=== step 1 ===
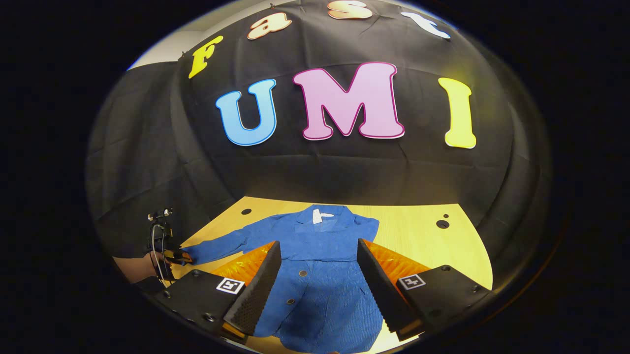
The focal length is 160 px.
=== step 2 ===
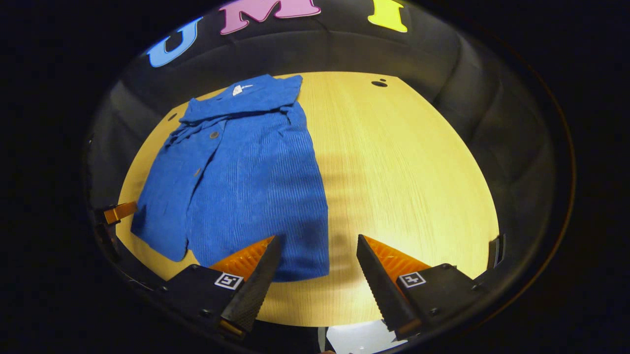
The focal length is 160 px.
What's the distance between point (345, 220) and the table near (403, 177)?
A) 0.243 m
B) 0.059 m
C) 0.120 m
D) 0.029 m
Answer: C
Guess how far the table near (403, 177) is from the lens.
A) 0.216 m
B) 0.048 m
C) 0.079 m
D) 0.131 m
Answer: A
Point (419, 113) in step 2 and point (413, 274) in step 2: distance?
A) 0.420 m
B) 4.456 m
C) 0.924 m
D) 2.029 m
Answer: A
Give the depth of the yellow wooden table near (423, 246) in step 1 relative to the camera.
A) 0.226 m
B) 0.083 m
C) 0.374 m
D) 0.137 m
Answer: C
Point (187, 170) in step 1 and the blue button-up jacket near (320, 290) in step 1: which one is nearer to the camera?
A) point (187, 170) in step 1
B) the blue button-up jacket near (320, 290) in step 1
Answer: B
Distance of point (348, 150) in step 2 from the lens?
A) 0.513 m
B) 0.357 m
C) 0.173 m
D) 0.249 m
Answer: D
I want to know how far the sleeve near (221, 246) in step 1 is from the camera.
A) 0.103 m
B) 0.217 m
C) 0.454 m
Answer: C
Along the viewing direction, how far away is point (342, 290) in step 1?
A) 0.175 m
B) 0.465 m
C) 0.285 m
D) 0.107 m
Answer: C
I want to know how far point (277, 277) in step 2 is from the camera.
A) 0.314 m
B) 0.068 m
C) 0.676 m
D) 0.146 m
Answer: D
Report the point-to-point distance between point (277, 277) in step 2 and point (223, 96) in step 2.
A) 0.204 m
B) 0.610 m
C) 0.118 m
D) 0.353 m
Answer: B
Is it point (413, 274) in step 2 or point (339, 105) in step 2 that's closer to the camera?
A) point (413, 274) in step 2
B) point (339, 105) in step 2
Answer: A
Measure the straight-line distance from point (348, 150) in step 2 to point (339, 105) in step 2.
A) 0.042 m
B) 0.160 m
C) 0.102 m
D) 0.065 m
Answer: B
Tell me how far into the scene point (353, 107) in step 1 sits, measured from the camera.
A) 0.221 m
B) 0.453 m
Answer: B
